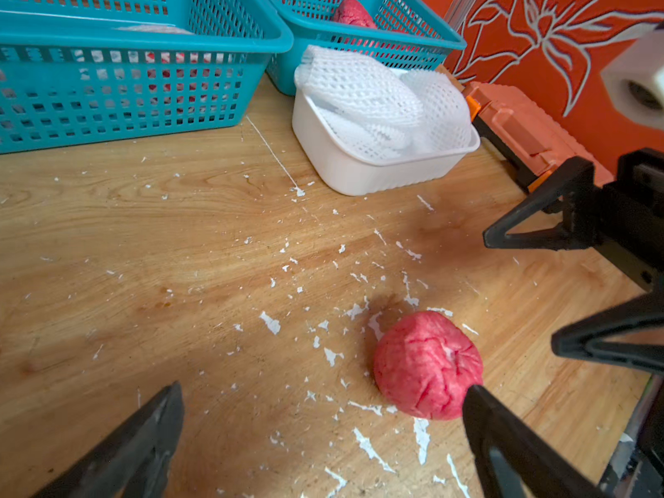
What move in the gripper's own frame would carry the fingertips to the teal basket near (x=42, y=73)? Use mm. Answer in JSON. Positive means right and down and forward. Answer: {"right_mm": -184, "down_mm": -97, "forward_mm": 146}
